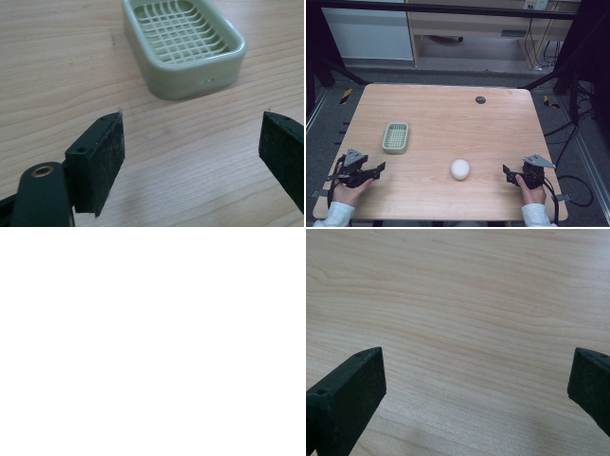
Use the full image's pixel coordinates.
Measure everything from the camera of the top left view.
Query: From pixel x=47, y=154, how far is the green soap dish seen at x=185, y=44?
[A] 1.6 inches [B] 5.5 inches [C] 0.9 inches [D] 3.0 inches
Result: B
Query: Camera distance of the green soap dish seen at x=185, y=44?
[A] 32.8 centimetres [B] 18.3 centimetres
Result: B
